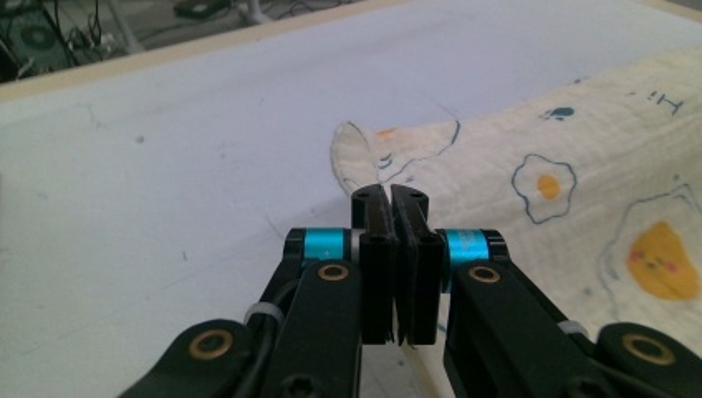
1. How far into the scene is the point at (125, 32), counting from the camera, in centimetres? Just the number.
144.5
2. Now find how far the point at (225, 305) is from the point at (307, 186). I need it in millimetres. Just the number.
76
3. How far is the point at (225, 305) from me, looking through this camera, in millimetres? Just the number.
153
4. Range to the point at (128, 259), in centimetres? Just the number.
16.8
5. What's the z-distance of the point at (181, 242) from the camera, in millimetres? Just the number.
174
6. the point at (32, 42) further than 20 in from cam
Yep.
